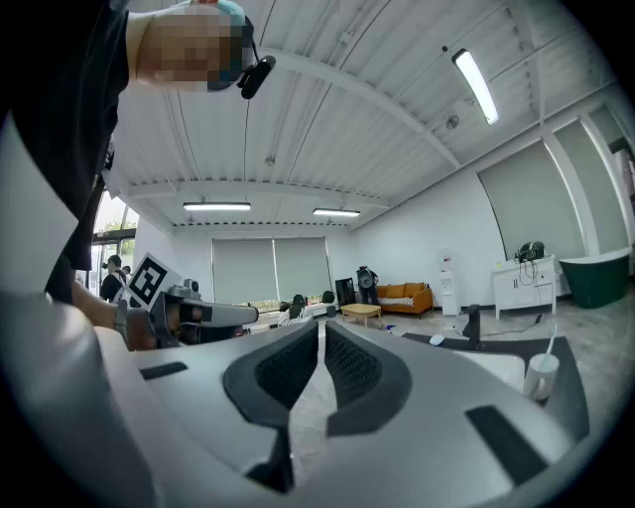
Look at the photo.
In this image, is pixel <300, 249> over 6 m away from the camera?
no

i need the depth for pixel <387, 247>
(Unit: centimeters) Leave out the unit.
403.7

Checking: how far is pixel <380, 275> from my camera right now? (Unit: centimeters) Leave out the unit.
424.4

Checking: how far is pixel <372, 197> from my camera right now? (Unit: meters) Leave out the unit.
3.444

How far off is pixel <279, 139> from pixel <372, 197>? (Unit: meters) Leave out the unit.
2.548

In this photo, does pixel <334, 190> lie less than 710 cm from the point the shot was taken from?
yes

